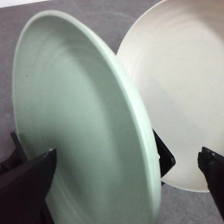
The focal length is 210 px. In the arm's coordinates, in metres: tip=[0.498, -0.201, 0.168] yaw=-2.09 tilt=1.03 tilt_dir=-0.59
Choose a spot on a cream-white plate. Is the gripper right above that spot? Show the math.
Cream-white plate: at (205, 89)
Spot straight below the gripper: (128, 155)
Gap right in the picture ≈ 0.087 m
Gap up in the picture ≈ 0.100 m
Picture right, in the arm's axes = (cos(yaw), sin(yaw)) = (cos(-2.09), sin(-2.09)) = (-0.496, -0.868)
Picture up, in the arm's axes = (-sin(yaw), cos(yaw)) = (0.868, -0.496)
Move = gap right × picture right + gap up × picture up = 0.087 × (-0.496, -0.868) + 0.100 × (0.868, -0.496) = (0.044, -0.125) m
New position = tip + move = (0.498, -0.201) + (0.044, -0.125) = (0.542, -0.326) m
Length of the move = √(0.044² + (-0.125)²) = 0.133 m
Lined up (within 0.02 m)? 0.133 ≥ 0.02, so no
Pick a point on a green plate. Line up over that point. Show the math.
Green plate: at (84, 135)
Spot straight below the gripper: (128, 155)
Gap right in the picture ≈ -0.033 m
Gap up in the picture ≈ 0.032 m
Picture right, in the arm's axes = (cos(yaw), sin(yaw)) = (cos(-2.09), sin(-2.09)) = (-0.496, -0.868)
Picture up, in the arm's axes = (-sin(yaw), cos(yaw)) = (0.868, -0.496)
Move = gap right × picture right + gap up × picture up = -0.033 × (-0.496, -0.868) + 0.032 × (0.868, -0.496) = (0.044, 0.013) m
New position = tip + move = (0.498, -0.201) + (0.044, 0.013) = (0.542, -0.188) m
Length of the move = √(0.044² + 0.013²) = 0.046 m
Lined up already (within 0.02 m)? 0.046 ≥ 0.02, so no
